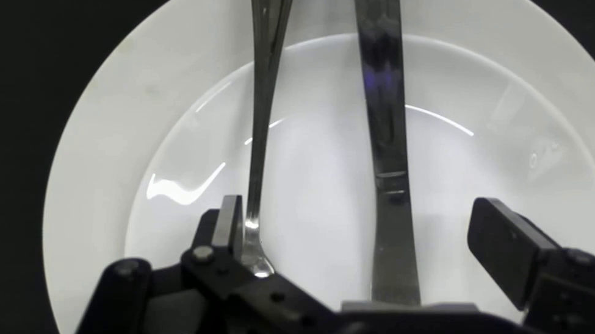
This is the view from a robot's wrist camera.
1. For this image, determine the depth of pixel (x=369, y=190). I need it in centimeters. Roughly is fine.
18 cm.
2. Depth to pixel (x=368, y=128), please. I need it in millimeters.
169 mm.
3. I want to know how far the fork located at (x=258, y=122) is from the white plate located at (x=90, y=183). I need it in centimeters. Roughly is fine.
7 cm.
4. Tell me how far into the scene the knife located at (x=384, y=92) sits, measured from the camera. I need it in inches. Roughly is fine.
6 in.
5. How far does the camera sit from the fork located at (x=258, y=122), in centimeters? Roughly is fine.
17 cm.
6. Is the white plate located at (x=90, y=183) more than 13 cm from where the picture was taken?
Yes.
